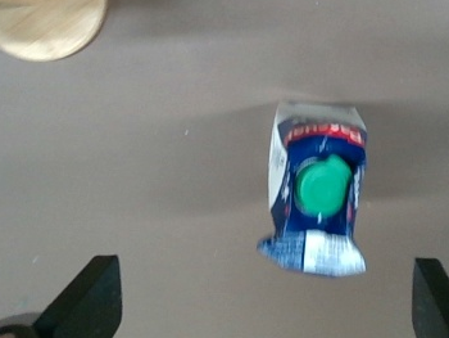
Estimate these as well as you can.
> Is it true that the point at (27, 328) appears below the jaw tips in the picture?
Yes.
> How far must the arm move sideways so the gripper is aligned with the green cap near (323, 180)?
For the green cap near (323, 180): 2.6 centimeters to the right.
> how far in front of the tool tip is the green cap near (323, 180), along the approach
I'd say 13.5 centimeters.
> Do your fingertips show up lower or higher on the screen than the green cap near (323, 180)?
In the image, the fingertips appear lower than the green cap near (323, 180).
